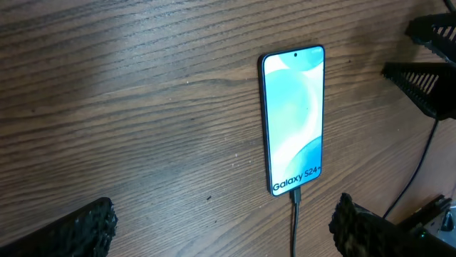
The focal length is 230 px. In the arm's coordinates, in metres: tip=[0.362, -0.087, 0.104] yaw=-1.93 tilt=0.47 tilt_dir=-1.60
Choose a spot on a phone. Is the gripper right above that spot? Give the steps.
Phone: at (292, 68)
Where the gripper would land: (167, 131)
Offset right in the image ≈ 0.118 m
Offset up in the image ≈ 0.051 m
Image right, in the arm's axes = (cos(yaw), sin(yaw)) = (cos(-1.93), sin(-1.93)) = (-0.352, -0.936)
Image up, in the arm's axes = (-sin(yaw), cos(yaw)) = (0.936, -0.352)
Move = offset right * image right + offset up * image up = 0.118 * (-0.352, -0.936) + 0.051 * (0.936, -0.352) = (0.006, -0.128) m
Target = tip + move = (0.362, -0.087) + (0.006, -0.128) = (0.368, -0.215) m
Length of the move = sqrt(0.006^2 + (-0.128)^2) = 0.128 m
Lined up (within 0.02 m)? 0.128 >= 0.02, so no
